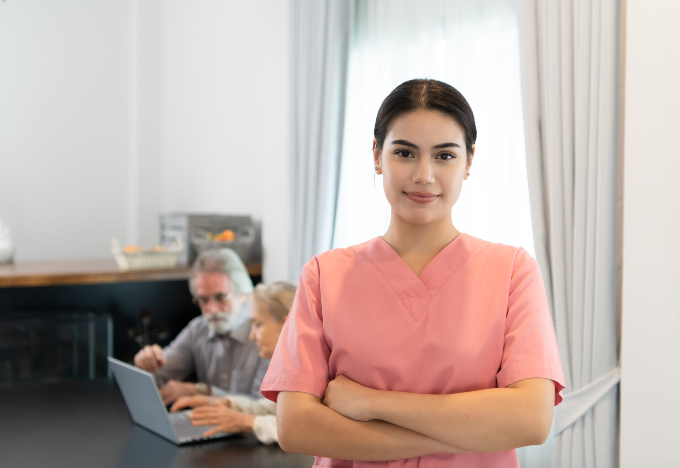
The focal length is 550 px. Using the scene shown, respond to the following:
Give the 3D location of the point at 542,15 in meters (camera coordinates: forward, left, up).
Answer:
(1.67, -0.62, 0.67)

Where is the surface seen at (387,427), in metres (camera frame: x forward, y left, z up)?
(0.90, -0.08, -0.32)

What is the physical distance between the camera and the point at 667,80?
1.40 metres

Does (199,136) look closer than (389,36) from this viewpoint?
No

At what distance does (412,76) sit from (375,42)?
1.01ft

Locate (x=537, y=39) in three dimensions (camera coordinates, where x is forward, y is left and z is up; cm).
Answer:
(171, -62, 60)

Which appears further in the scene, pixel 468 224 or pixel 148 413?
pixel 468 224

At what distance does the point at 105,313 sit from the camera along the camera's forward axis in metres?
2.67

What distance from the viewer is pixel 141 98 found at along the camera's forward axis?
3.74 meters

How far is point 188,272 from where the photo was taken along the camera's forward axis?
2.76m

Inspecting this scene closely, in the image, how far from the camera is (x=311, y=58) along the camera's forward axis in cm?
259

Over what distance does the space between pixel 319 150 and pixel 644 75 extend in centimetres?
144

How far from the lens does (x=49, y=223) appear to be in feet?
11.4

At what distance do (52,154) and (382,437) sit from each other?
3.31 meters

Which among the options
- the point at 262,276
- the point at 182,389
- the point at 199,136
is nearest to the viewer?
the point at 182,389

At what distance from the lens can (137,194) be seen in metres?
3.71

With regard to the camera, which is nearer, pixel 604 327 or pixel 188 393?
pixel 604 327

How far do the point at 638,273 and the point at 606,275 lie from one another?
98 millimetres

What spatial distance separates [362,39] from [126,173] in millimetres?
2082

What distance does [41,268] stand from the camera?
258 centimetres

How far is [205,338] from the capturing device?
7.39 ft

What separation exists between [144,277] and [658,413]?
7.08 ft

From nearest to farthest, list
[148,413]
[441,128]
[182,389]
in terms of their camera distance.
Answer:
1. [441,128]
2. [148,413]
3. [182,389]
